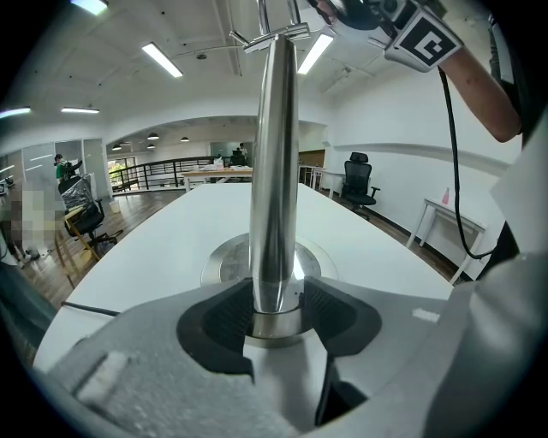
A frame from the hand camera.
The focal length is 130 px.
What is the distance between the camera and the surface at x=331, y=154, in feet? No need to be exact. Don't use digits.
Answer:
twelve feet
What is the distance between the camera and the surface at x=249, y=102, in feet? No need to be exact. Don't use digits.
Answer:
nine feet
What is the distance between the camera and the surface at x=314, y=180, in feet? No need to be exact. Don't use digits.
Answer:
eleven feet
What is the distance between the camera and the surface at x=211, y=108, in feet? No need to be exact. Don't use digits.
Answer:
nine feet
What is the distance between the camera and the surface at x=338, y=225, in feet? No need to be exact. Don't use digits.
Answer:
one foot
